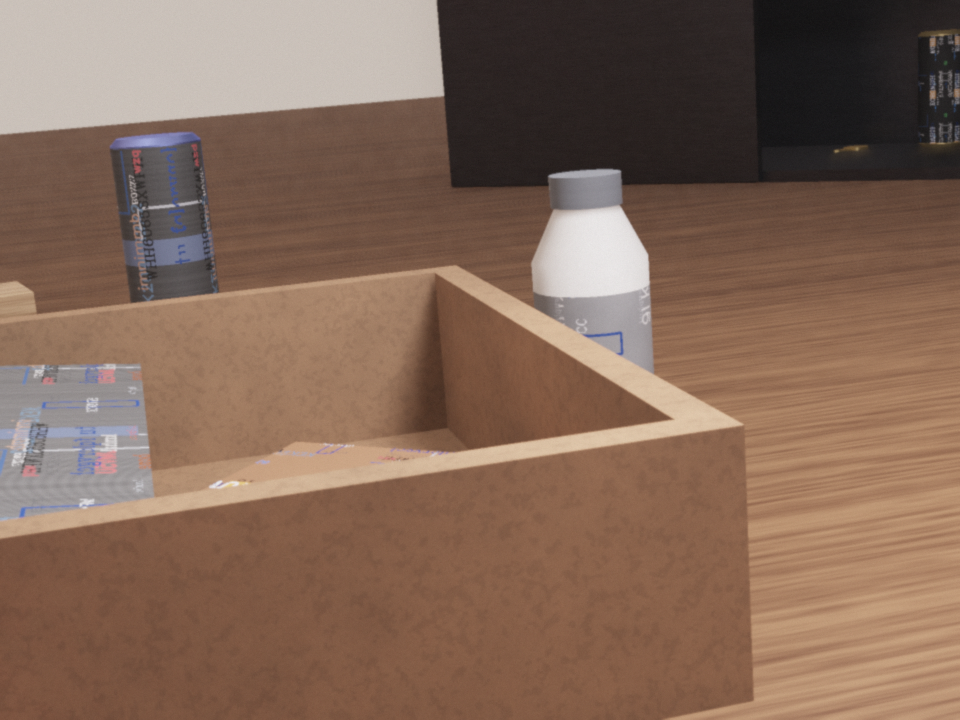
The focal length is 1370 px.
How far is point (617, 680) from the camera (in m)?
0.35
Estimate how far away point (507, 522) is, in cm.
33.0
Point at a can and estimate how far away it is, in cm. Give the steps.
Position in the image: (164, 216)
Opposite edges: (120, 221), (208, 210)
Size in the image = √((208 − 120)² + (221 − 210)²) = 89 px
Physical size ≈ 5.1 cm
Distance from the camera = focal length × physical size / size in the image = 1370 × 5.1 / 89 = 78.5 cm
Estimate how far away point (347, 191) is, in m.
1.78
